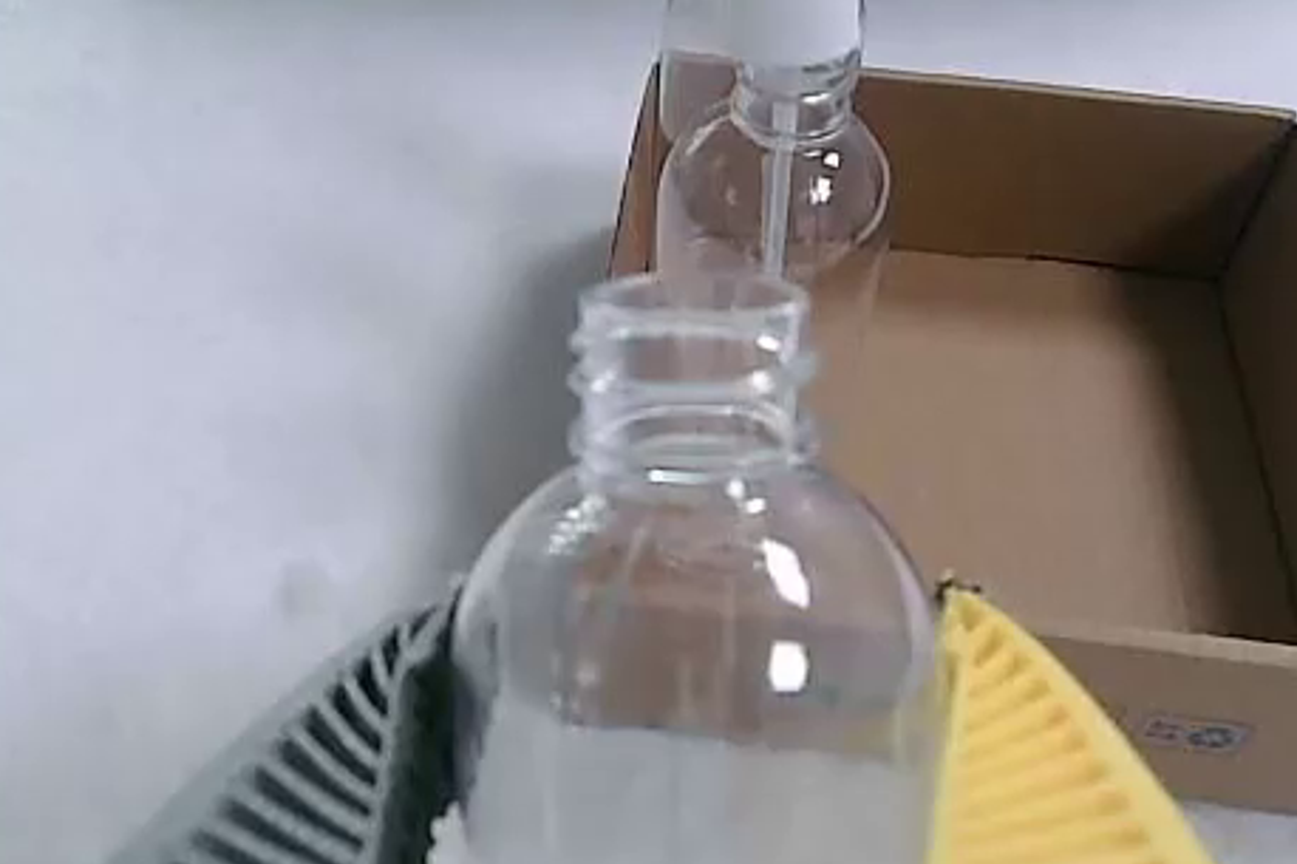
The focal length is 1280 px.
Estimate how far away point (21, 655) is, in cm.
27.1
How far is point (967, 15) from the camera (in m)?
0.458
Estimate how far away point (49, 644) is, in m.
0.273
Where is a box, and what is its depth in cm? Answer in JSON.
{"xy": [1128, 327], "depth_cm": 34.5}
